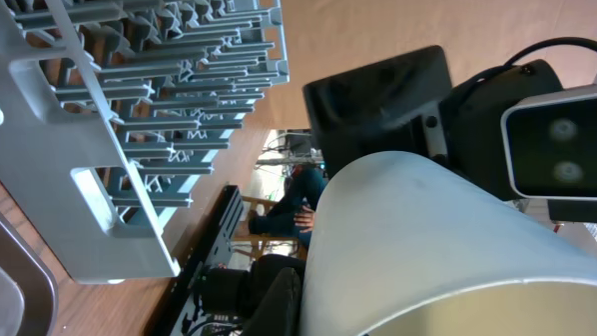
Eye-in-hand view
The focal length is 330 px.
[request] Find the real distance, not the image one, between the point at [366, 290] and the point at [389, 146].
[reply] Straight line: 119 millimetres.
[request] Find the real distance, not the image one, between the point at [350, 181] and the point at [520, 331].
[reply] Straight line: 67 millimetres.
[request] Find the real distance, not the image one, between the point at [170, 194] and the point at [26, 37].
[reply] Straight line: 180 millimetres.
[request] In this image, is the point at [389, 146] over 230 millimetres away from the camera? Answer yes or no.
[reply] no
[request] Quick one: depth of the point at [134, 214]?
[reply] Somewhere near 243 millimetres.
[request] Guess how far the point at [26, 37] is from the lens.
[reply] Looks like 169 millimetres.
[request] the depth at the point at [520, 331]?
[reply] I'd estimate 94 millimetres.
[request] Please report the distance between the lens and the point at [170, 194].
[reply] Looks like 322 millimetres.
